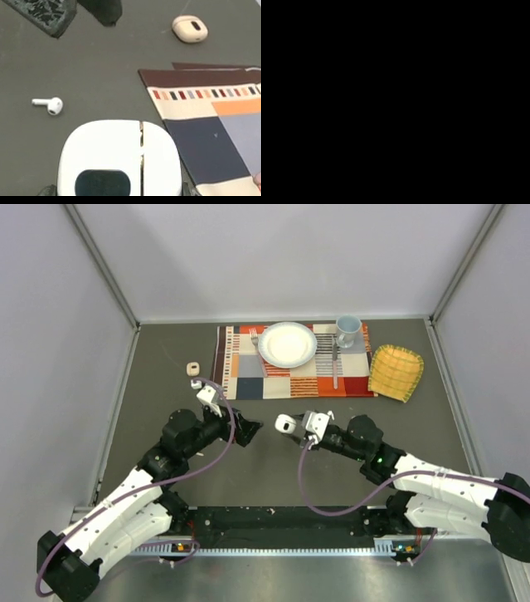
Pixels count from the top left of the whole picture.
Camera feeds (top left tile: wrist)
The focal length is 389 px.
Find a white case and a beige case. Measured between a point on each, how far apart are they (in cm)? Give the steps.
White case: at (118, 190), depth ≈ 13.0 cm
Beige case: at (191, 28), depth ≈ 57.2 cm
Gap in the image plane ≈ 20.8 cm
Depth gap = 57.2 − 13.0 = 44.2 cm
Straight-line distance = √(gap in the image plane² + depth gap²) = √(20.8² + 44.2²) = 48.8 cm
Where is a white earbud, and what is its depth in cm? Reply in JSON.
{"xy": [50, 106], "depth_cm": 40.9}
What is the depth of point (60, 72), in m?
0.455
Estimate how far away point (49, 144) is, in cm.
39.1
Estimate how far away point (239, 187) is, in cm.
45.0
